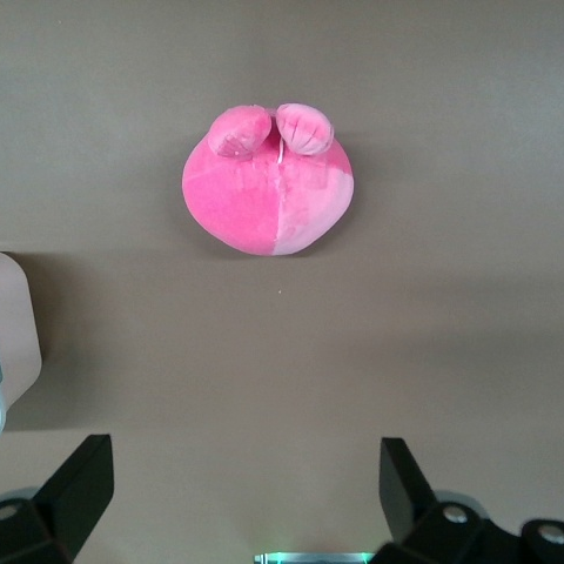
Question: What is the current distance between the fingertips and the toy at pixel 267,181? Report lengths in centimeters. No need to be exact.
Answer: around 32cm

